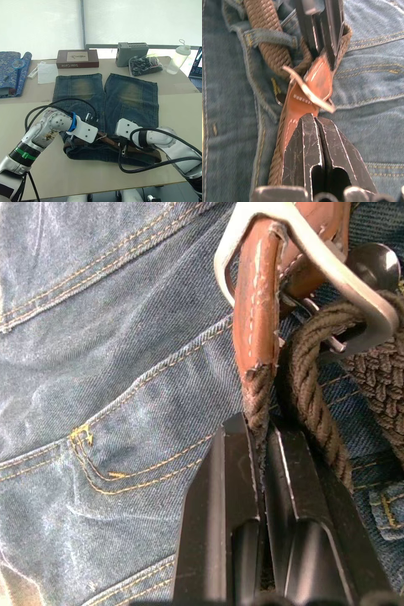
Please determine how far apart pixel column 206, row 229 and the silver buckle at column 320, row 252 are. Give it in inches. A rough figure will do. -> 3 inches.
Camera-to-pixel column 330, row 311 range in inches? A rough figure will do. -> 3 inches.
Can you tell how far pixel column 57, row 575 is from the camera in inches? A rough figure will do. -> 7 inches.
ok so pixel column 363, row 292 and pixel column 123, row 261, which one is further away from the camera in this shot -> Pixel column 123, row 261.
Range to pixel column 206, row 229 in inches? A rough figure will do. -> 5 inches.
